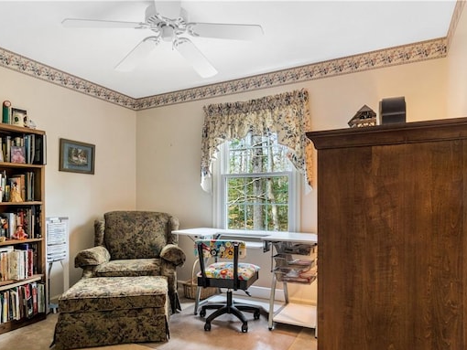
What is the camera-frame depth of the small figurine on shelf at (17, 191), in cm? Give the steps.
Edge pixels: (16, 182), (16, 202)
Real span across the line of sight: about 17.8 cm
Span in pixels = 202 - 182 = 20 px
Focal length: about 300 px
Depth = focal length * real span / span in pixels = 300 * 17.8 / 20 = 267.0 cm
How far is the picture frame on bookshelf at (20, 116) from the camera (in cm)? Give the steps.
Edge pixels: (19, 108), (19, 126)
Real span across the line of sight: about 16.7 cm
Span in pixels = 126 - 108 = 18 px
Depth = focal length * real span / span in pixels = 300 * 16.7 / 18 = 278.3 cm
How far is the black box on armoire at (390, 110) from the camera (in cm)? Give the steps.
Edge pixels: (392, 97), (392, 123)
Real span across the line of sight: about 10.3 cm
Span in pixels = 123 - 97 = 26 px
Depth = focal length * real span / span in pixels = 300 * 10.3 / 26 = 118.8 cm
